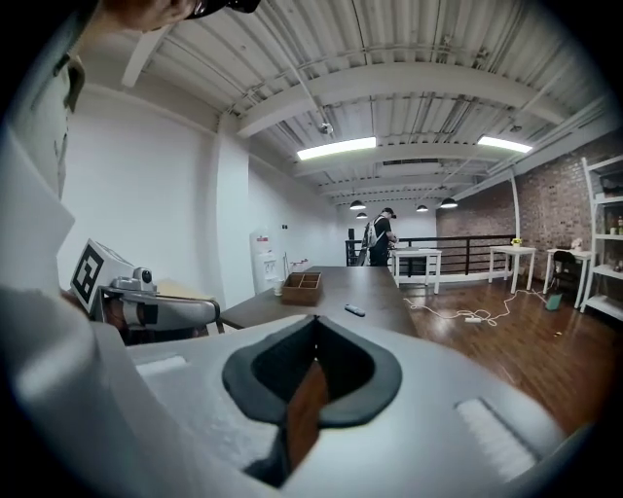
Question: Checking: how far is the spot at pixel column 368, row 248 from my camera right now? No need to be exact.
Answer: Around 2.21 metres.

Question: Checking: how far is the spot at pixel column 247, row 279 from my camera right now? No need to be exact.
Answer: Around 1.94 metres.

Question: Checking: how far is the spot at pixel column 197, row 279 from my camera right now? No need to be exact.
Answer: Around 1.48 metres.

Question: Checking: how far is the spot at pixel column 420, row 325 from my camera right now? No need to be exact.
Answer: Around 1.40 metres.

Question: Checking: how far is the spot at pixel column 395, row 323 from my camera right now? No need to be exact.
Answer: Around 0.46 metres.

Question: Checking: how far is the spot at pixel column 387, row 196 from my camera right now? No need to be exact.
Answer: Around 4.75 metres.

